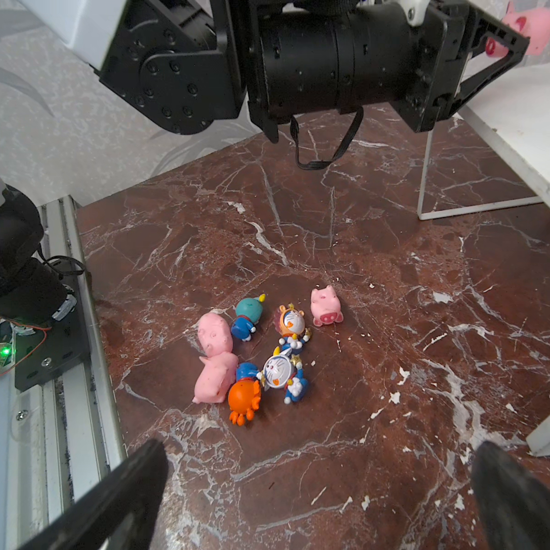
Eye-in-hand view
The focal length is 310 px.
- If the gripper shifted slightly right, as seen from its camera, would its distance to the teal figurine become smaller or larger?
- larger
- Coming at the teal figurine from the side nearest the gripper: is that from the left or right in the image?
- right
